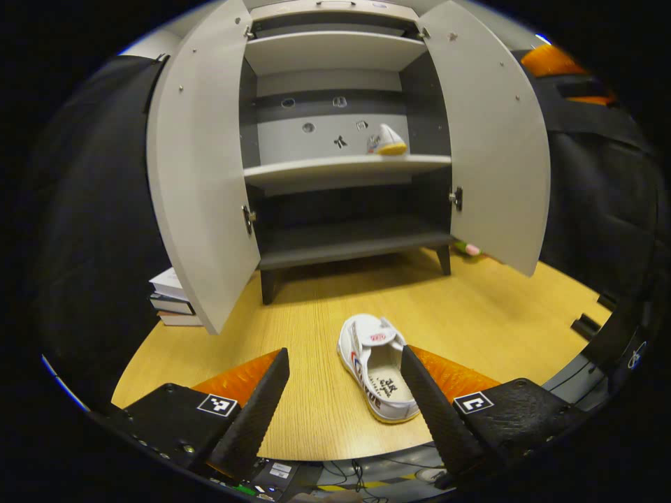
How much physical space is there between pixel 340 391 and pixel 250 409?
242 millimetres

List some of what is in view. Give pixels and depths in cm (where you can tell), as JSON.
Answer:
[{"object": "table", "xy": [505, 314], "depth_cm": 32.4}, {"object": "grey shoe cabinet", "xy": [337, 168]}]

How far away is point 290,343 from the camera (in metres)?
0.368

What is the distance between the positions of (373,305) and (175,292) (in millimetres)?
450

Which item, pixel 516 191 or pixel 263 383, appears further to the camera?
pixel 516 191

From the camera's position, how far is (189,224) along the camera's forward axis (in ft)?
0.666

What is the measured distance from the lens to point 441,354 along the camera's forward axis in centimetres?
28.8

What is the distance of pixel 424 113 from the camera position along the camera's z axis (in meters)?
0.472

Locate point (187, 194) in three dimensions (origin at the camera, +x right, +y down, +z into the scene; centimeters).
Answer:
(-16.3, -7.1, 19.9)

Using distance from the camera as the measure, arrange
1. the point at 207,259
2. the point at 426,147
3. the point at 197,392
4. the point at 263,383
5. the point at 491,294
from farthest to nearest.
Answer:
the point at 426,147 → the point at 491,294 → the point at 207,259 → the point at 263,383 → the point at 197,392

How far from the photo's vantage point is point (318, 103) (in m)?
0.543

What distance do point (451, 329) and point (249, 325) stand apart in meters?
0.398

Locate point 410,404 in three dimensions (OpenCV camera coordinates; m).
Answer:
(0.078, 0.188, 0.176)

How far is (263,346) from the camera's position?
1.199 ft

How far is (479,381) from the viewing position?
8.0 centimetres

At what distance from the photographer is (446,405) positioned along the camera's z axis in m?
0.066

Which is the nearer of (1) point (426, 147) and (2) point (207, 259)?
(2) point (207, 259)

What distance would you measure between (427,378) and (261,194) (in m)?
0.608
